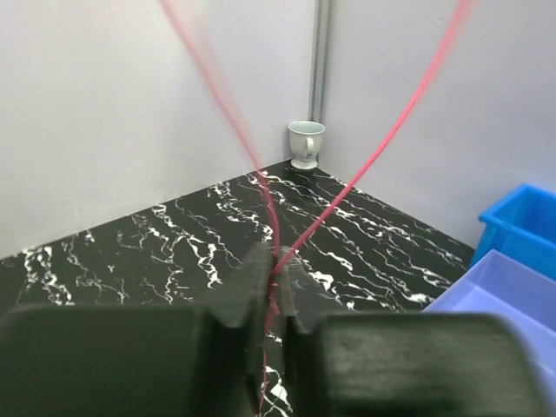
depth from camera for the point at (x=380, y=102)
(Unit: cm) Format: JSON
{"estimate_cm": 70.1}
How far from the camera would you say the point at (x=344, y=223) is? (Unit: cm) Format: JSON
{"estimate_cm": 64.2}
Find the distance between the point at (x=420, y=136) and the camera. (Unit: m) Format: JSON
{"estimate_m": 0.660}
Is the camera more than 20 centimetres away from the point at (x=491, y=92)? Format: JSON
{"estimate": true}
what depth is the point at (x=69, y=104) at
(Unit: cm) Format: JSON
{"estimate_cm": 50.6}
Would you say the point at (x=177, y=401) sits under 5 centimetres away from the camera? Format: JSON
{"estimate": true}
